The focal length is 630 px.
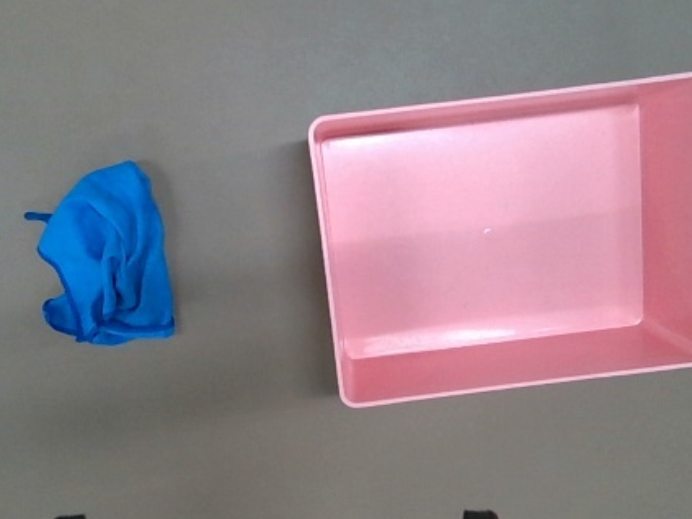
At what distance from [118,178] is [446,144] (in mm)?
303

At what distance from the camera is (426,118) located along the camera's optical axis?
0.551 meters

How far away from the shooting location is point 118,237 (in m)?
0.567

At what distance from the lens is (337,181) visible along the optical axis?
23.60 inches

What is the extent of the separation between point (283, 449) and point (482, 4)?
467 mm

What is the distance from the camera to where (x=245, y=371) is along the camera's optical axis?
625 mm

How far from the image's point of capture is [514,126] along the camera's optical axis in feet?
1.965

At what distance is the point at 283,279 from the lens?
61.3 cm

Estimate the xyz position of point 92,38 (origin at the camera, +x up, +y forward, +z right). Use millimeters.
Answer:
(199, 569, -229)

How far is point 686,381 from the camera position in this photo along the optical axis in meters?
0.649

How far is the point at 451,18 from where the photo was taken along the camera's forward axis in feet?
1.910

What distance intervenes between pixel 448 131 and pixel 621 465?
393 mm

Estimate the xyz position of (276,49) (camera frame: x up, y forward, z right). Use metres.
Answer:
(0.189, 0.579, -0.063)

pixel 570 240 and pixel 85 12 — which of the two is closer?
pixel 85 12

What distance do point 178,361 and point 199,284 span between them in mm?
82

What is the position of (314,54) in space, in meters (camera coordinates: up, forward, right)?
(0.185, 0.581, -0.029)

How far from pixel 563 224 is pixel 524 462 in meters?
0.249

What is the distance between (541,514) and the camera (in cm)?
66.5

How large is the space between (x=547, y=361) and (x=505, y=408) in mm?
93

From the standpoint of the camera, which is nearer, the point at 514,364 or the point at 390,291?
the point at 514,364
